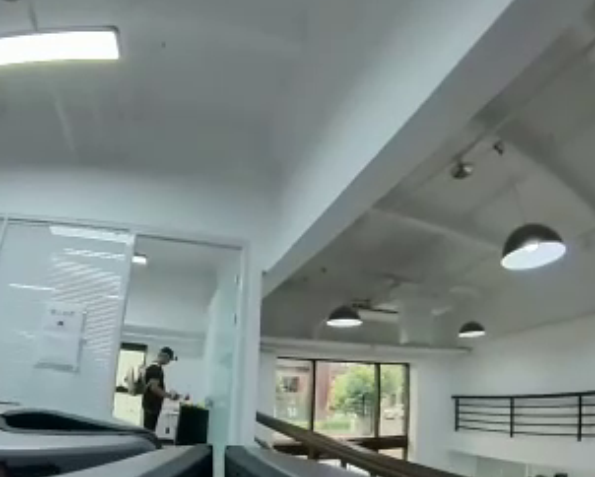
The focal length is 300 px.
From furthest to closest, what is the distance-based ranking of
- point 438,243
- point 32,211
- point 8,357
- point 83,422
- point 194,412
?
point 438,243 → point 194,412 → point 32,211 → point 8,357 → point 83,422

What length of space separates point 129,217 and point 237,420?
1.741 m

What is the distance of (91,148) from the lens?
2199 millimetres

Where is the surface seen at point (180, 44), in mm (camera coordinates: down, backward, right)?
(-1477, -1997, -775)

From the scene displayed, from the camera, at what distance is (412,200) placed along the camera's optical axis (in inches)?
146.17

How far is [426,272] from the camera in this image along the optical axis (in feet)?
17.289

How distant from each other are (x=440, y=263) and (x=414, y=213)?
156.2cm

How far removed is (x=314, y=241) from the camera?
188.0cm

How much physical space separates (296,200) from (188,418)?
2.406 m

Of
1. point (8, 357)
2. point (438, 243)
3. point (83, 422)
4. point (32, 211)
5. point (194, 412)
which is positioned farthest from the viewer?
point (438, 243)

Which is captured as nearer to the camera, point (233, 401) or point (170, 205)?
point (233, 401)

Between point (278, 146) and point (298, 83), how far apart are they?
0.574 meters

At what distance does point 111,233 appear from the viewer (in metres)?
1.999

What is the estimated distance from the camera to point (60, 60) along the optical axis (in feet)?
4.175

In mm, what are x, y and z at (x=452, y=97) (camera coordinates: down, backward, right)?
(-469, -967, 514)

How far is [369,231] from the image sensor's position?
13.872ft

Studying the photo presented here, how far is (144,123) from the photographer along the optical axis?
97.65 inches

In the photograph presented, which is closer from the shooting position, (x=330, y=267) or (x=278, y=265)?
(x=278, y=265)

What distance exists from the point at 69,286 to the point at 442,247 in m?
4.758

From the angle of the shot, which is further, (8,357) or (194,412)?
(194,412)

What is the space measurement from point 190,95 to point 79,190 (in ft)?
3.968

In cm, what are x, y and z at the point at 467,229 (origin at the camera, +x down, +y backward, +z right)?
(-19.1, -418.2, 239.3)

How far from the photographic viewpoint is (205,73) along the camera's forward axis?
224.7 centimetres
